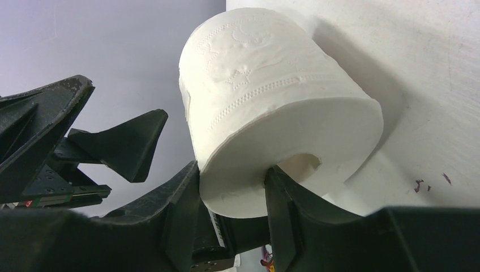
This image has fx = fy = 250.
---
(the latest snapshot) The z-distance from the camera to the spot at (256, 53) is 124 mm.
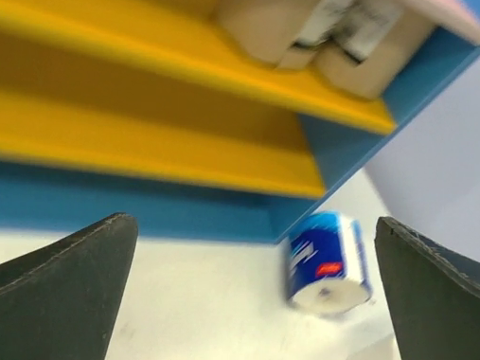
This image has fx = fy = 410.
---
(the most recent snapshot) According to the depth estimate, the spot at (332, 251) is 539 mm from the camera.
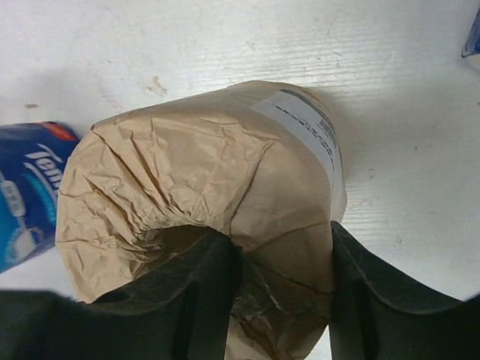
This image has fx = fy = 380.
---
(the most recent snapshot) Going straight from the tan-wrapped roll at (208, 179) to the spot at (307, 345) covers 62 mm.
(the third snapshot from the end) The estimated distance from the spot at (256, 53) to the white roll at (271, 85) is 25 mm.
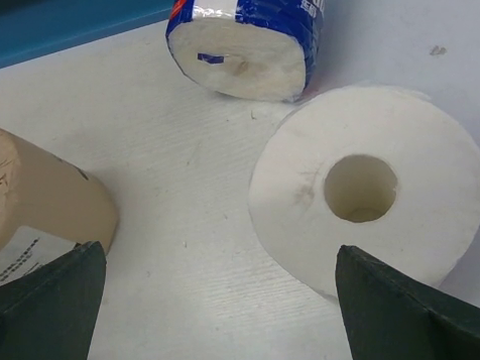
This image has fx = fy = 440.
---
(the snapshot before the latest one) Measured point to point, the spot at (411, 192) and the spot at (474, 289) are 86 mm apart.
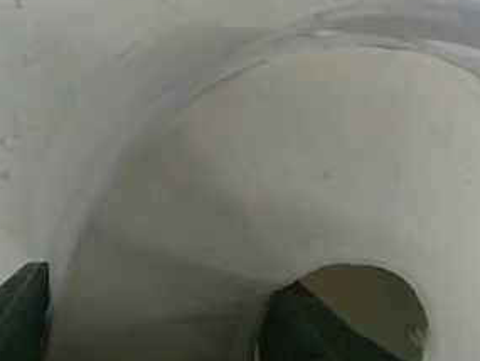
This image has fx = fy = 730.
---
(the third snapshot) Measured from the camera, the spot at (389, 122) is 250 mm away.
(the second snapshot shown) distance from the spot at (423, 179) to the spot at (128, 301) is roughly 638 mm
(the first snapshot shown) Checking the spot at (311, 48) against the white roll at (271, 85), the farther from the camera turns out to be the spot at (311, 48).
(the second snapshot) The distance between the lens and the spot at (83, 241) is 115 mm.
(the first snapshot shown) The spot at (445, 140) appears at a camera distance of 112 mm.
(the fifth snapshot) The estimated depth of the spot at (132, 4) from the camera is 225 mm.
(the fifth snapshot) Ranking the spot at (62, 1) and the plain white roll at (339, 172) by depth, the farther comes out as the spot at (62, 1).
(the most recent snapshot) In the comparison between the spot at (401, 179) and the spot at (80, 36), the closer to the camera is the spot at (401, 179).
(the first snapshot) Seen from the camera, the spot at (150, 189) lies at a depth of 610 mm.
